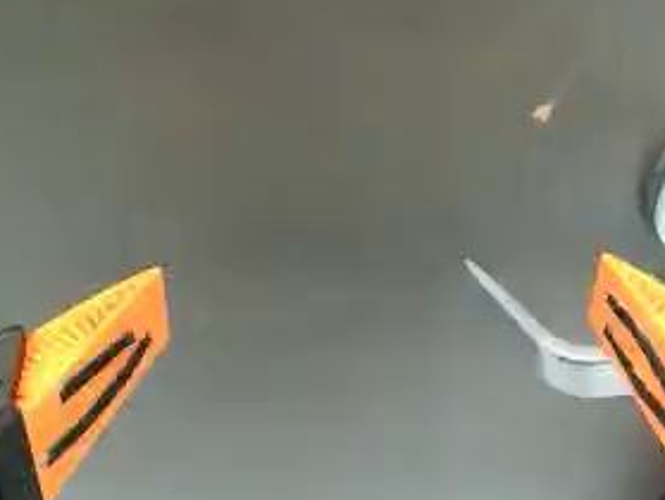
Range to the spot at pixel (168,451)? 32 cm
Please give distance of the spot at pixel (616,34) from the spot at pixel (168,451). 29 cm
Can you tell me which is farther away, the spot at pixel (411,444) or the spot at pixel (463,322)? the spot at pixel (411,444)
